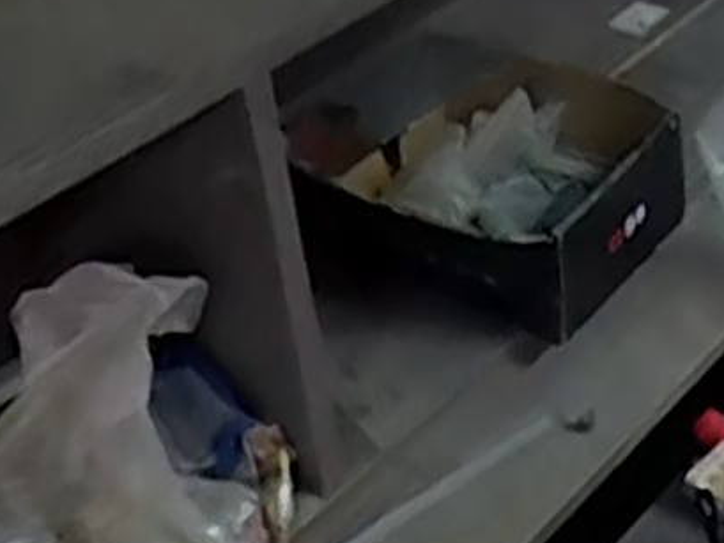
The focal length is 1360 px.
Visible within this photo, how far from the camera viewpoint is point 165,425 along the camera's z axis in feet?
2.916

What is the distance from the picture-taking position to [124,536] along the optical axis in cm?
81.8

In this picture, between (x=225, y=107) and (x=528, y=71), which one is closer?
(x=225, y=107)

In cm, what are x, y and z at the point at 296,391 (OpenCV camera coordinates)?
(-4.0, 7.4, 83.6)

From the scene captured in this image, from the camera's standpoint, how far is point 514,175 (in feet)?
3.562

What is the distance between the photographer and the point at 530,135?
3.561 feet

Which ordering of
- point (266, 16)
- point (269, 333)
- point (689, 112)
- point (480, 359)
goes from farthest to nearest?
1. point (689, 112)
2. point (480, 359)
3. point (269, 333)
4. point (266, 16)

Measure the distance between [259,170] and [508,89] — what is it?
0.420 metres

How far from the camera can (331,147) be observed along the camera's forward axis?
3.360 ft

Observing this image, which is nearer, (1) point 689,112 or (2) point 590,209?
(2) point 590,209

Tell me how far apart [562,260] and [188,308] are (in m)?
0.274

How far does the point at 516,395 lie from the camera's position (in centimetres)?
99.0

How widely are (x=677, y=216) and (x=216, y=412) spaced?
1.272 feet

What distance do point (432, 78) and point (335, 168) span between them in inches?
6.15

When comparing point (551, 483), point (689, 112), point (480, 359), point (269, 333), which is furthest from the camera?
point (689, 112)

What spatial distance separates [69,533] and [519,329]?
0.344 metres

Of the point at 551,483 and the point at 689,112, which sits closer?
the point at 551,483

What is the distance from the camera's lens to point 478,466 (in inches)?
33.84

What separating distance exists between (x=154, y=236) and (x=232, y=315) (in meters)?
0.067

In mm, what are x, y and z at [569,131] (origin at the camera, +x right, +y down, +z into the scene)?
(168, -113, 1091)

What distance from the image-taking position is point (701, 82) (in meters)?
1.256

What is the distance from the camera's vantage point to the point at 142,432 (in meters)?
0.772

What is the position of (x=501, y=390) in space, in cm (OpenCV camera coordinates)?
(10.3, 8.7, 99.4)
